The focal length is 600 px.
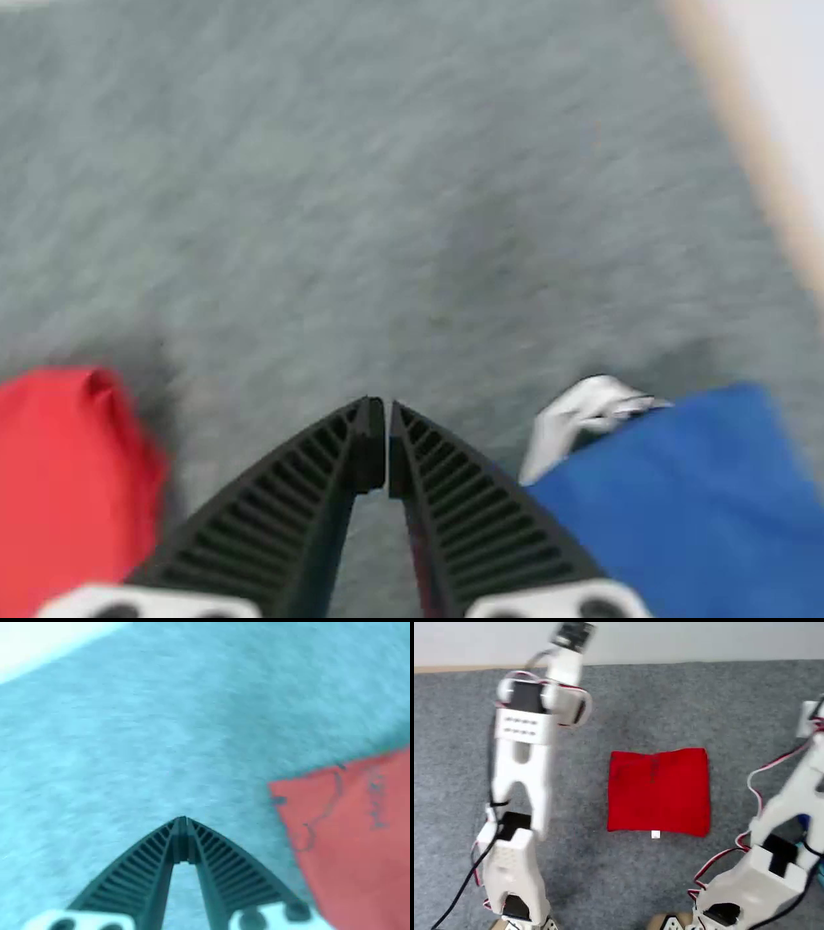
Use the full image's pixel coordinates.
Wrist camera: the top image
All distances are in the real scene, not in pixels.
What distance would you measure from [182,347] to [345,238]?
10.6 centimetres

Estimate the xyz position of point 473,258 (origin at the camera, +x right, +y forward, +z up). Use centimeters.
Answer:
(3.6, 35.5, 3.0)

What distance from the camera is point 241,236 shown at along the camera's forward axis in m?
0.334

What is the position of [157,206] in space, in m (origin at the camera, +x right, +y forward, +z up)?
(-0.139, 0.330, 0.056)

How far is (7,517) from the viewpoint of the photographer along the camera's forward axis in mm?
271

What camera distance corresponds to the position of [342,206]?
349 millimetres

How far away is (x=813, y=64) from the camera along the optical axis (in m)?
0.392

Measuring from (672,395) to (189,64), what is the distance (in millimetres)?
345

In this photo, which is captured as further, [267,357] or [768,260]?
[768,260]

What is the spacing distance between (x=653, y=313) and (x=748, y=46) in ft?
0.747

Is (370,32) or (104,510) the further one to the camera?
(370,32)

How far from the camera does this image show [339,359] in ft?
1.070

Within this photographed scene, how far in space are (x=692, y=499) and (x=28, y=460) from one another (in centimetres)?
30.6

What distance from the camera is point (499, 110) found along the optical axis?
0.384 m

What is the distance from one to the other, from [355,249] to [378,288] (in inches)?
1.04

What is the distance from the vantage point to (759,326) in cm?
37.5

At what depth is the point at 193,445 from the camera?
0.303m

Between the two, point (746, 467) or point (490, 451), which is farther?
point (490, 451)

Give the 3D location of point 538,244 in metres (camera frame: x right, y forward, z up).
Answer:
(0.077, 0.364, 0.039)

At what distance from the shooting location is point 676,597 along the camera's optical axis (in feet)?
0.876

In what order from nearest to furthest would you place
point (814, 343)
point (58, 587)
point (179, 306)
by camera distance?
point (58, 587) → point (179, 306) → point (814, 343)

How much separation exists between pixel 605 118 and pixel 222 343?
0.282m

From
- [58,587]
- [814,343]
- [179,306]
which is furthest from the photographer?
[814,343]
